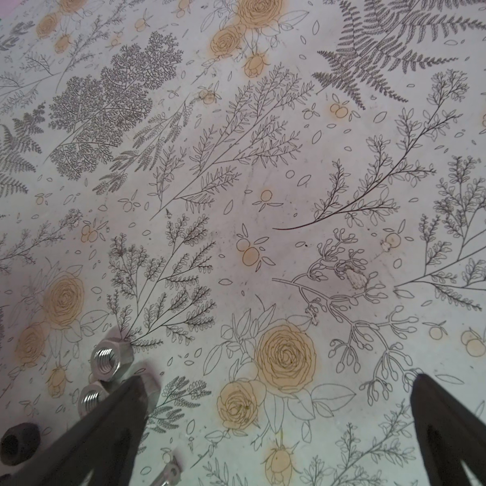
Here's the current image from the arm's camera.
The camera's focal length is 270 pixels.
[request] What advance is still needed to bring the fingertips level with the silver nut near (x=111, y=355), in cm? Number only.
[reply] 8
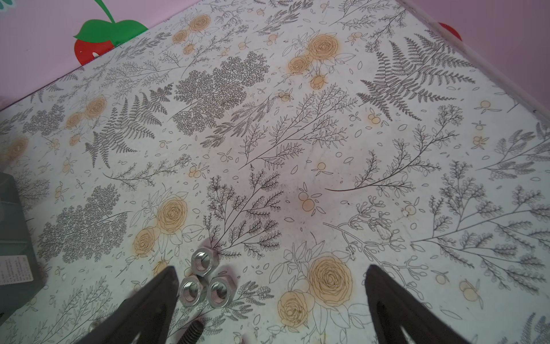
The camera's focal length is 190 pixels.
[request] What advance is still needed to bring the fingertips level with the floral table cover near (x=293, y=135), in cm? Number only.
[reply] 16
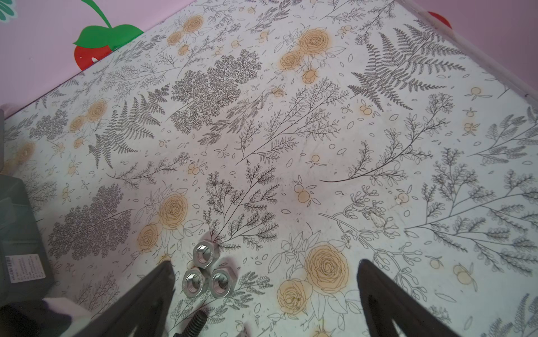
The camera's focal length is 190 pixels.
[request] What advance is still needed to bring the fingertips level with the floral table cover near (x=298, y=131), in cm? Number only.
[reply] 16
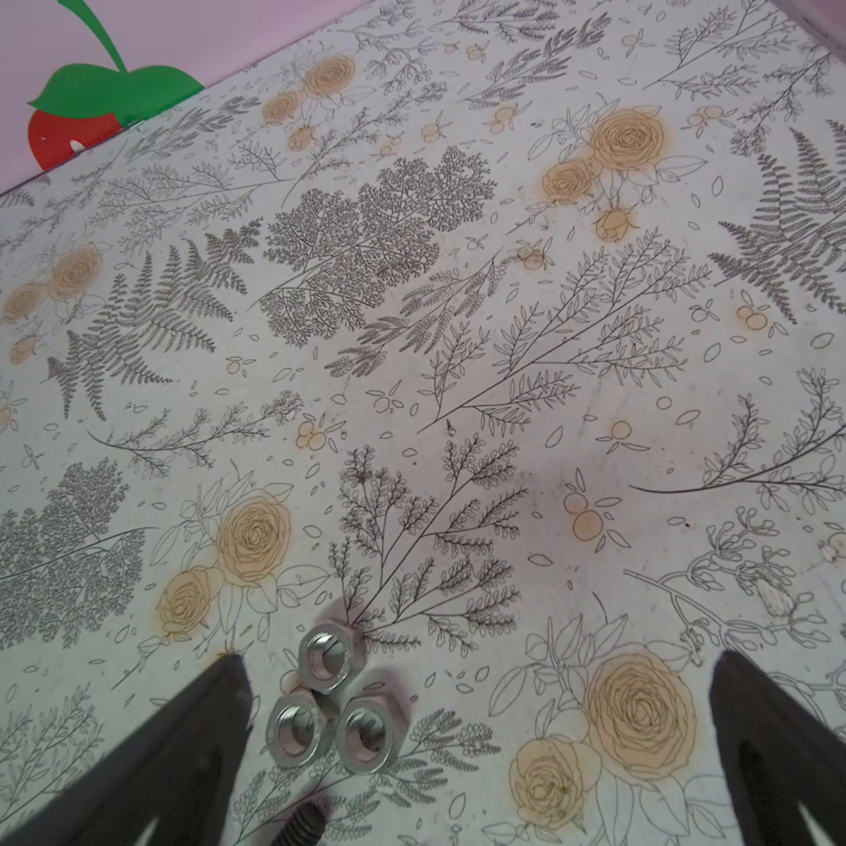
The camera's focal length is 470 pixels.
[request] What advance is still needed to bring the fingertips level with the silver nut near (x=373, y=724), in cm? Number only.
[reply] 6
